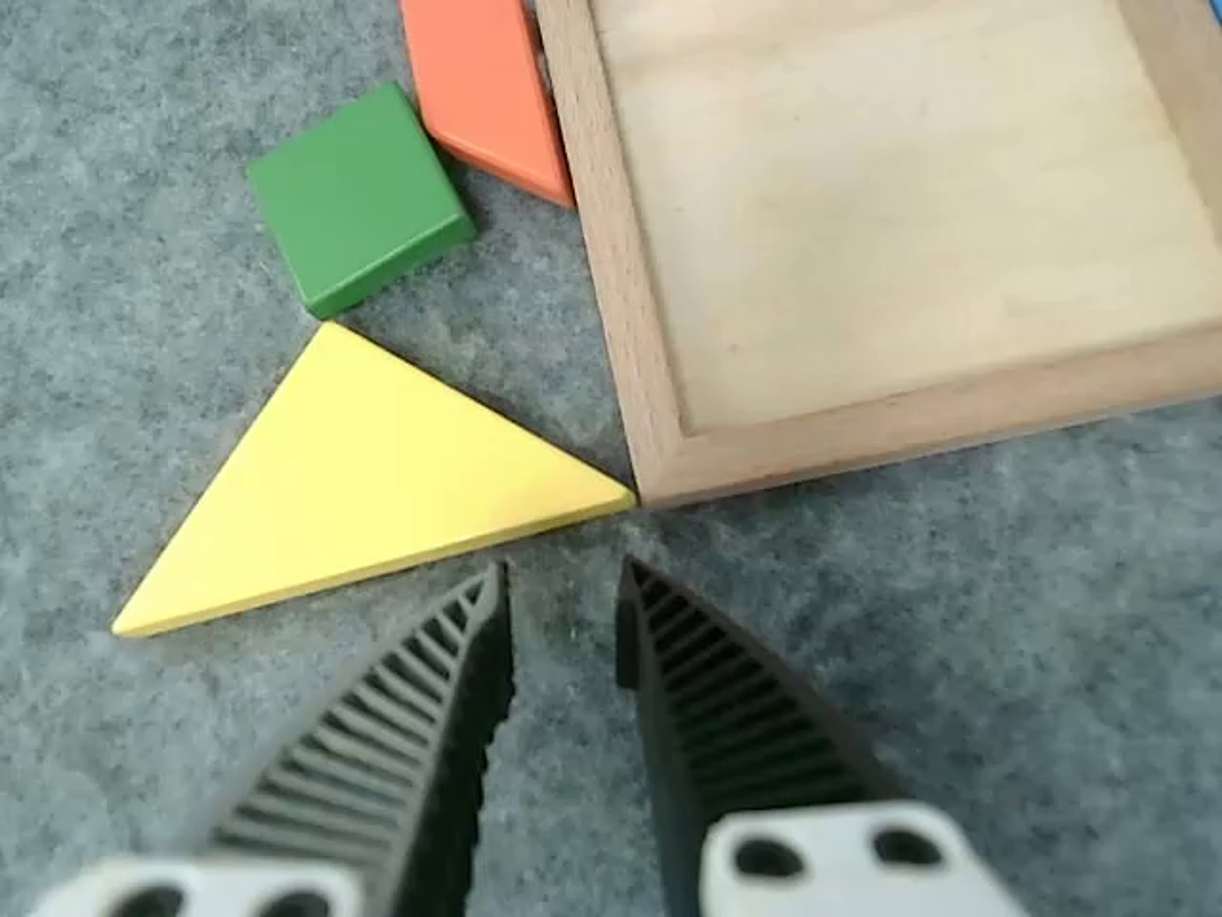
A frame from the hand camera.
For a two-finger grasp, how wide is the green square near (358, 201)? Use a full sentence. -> A grasp on the green square near (358, 201) requires a jaw opening of about 34 mm.
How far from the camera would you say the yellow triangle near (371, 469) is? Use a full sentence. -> In camera coordinates, the yellow triangle near (371, 469) has a depth of 150 mm.
